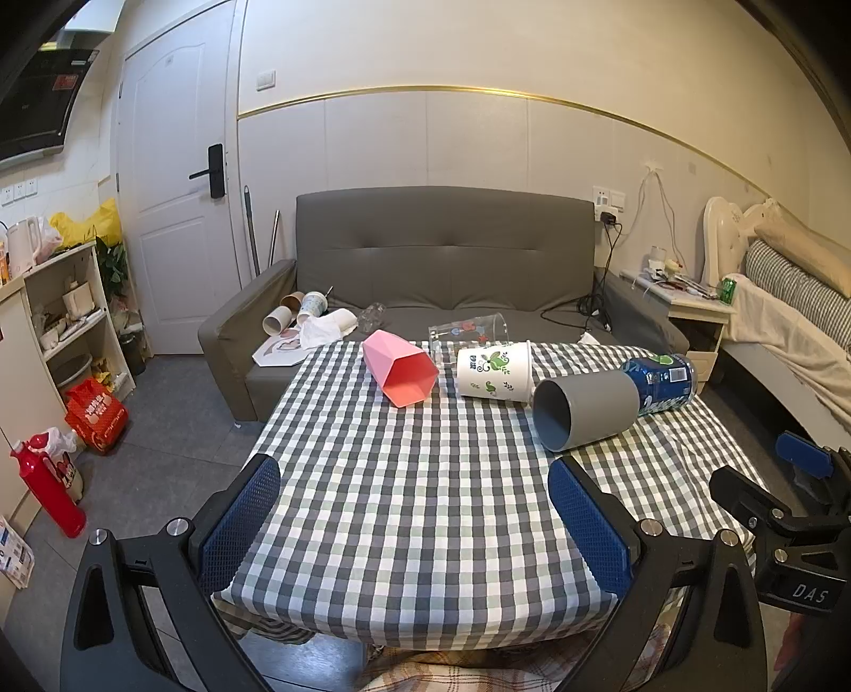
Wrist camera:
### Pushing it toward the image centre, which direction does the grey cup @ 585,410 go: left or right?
left

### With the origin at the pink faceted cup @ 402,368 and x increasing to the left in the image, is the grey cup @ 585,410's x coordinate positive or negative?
negative

